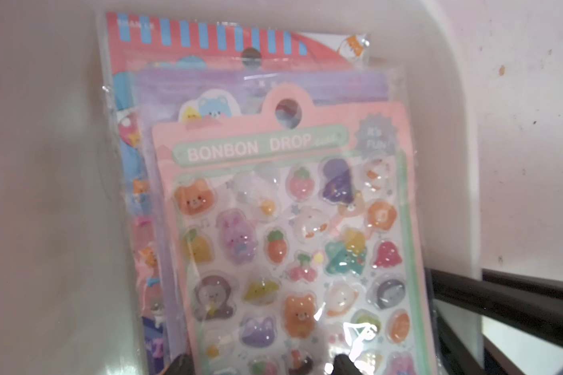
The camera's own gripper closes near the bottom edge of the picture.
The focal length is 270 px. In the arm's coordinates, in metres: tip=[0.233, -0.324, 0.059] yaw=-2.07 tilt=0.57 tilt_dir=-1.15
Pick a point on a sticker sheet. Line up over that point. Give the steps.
Sticker sheet: at (291, 254)
Where the gripper would land: (254, 362)
Error right in the picture ≈ 0.014 m
Error up in the picture ≈ 0.039 m
Picture right, in the arm's axes = (cos(yaw), sin(yaw)) = (cos(-2.07), sin(-2.07)) = (-0.479, -0.878)
Picture up, in the arm's axes = (-sin(yaw), cos(yaw)) = (0.878, -0.479)
Move = error right × picture right + error up × picture up = 0.014 × (-0.479, -0.878) + 0.039 × (0.878, -0.479) = (0.028, -0.031) m
New position = tip + move = (0.233, -0.324) + (0.028, -0.031) = (0.261, -0.355) m
Length of the move = √(0.028² + (-0.031)²) = 0.042 m
Lined up before moving (within 0.02 m)? 0.042 ≥ 0.02, so no
